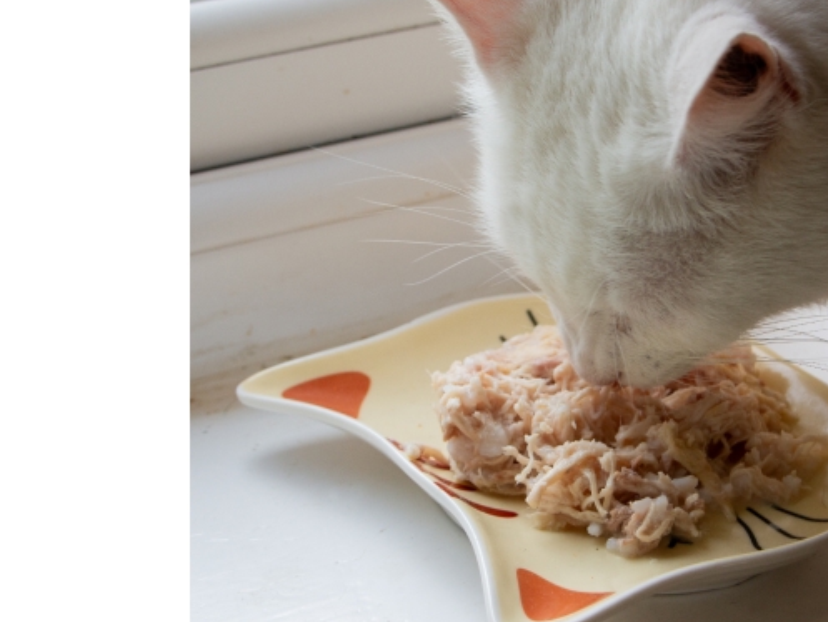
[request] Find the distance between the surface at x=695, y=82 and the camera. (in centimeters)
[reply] 34.9 centimeters.
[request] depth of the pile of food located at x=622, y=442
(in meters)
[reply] 0.454 meters.
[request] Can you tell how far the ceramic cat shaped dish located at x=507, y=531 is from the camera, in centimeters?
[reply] 43.3 centimeters.
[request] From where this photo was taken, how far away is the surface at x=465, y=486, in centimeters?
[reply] 45.2 centimeters.
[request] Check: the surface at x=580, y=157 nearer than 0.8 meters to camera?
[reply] Yes.
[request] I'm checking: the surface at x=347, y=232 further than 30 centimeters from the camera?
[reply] Yes.
